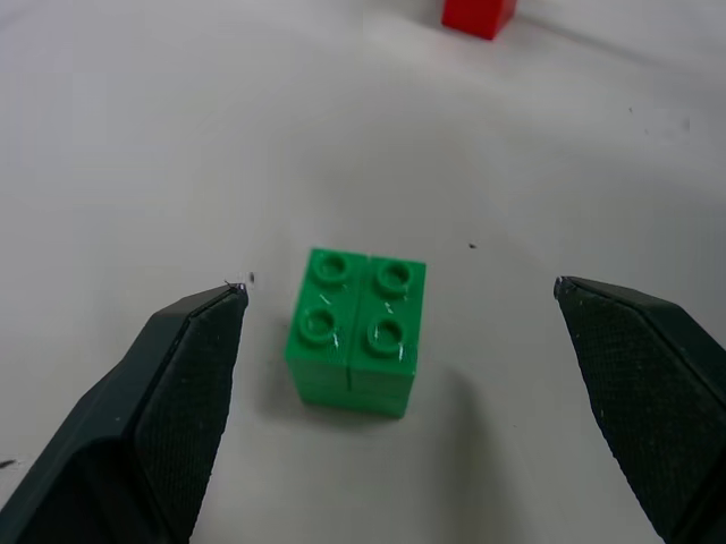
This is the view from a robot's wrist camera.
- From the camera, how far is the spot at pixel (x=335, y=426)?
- 0.126m
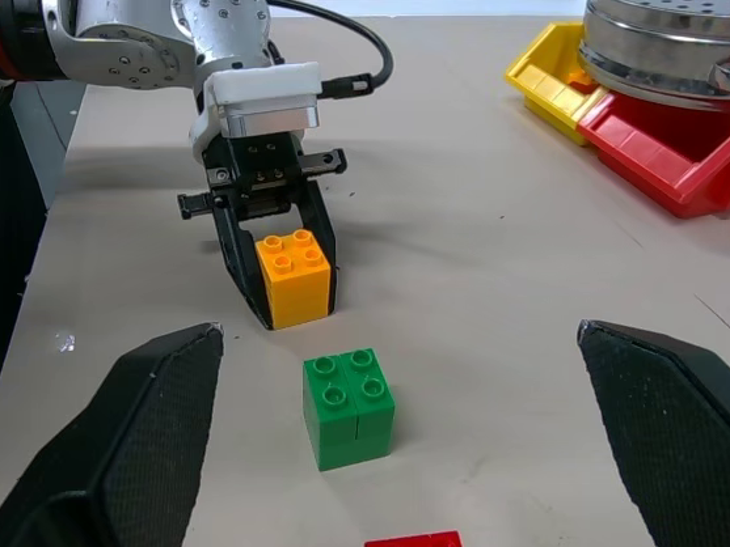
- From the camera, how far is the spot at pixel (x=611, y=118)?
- 0.419m
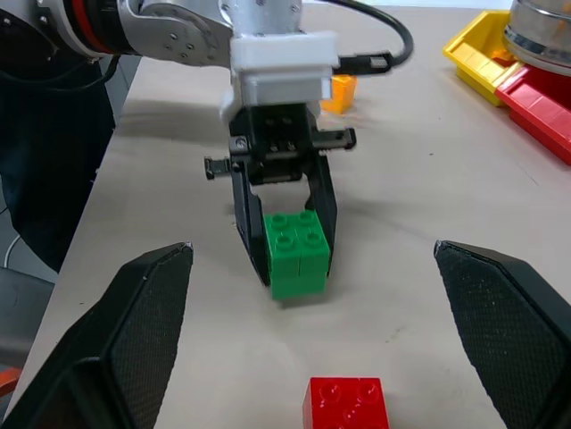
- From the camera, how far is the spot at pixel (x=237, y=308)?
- 0.202m
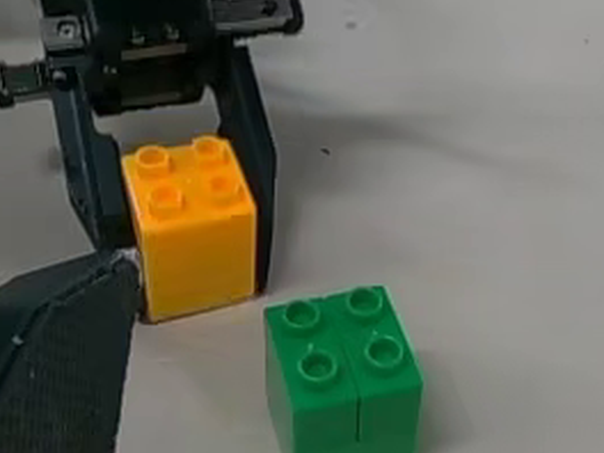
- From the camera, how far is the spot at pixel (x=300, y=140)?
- 0.314m
